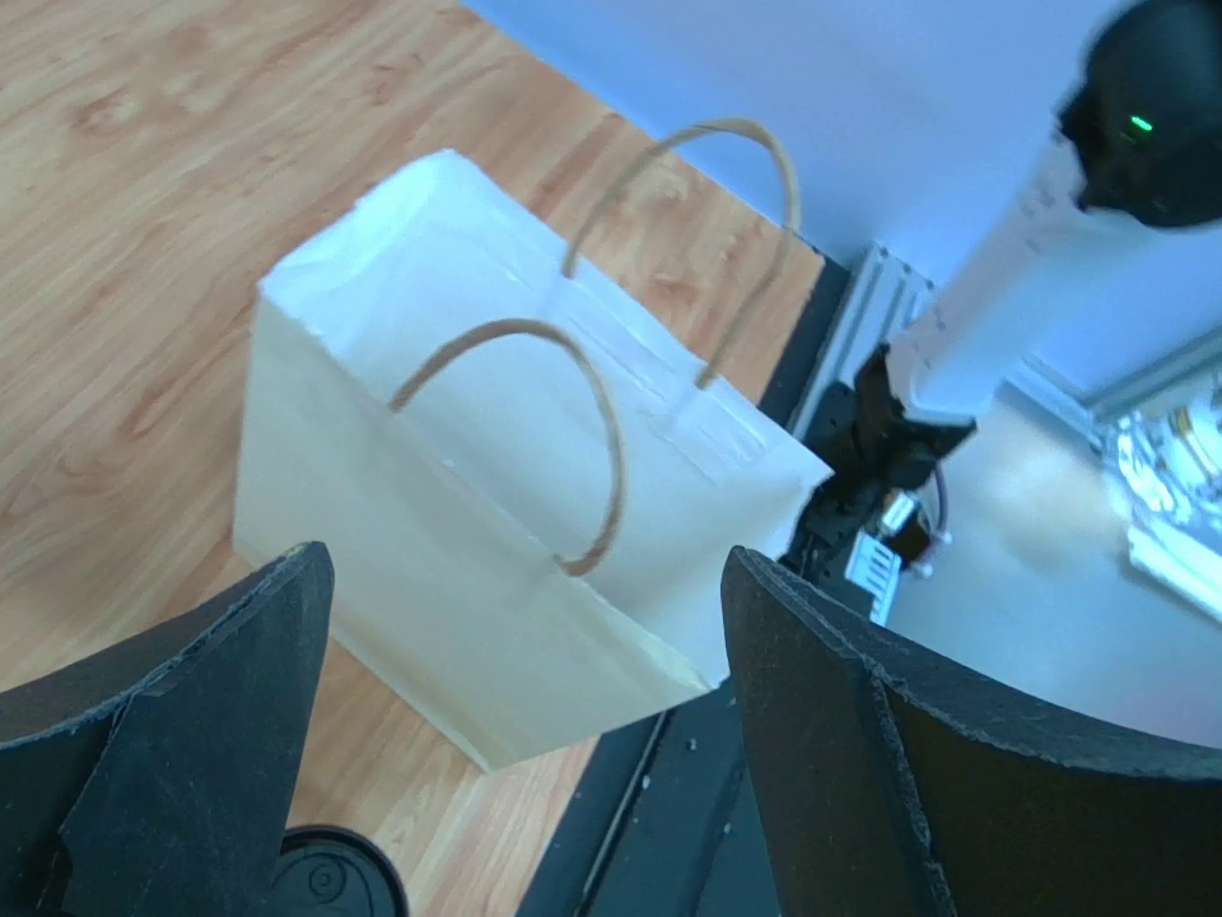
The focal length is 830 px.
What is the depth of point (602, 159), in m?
0.784
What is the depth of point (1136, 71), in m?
0.359
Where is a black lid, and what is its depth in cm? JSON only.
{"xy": [334, 870], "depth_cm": 36.5}
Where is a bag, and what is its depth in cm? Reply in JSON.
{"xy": [493, 424], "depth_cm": 45.4}
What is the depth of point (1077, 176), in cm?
39.8
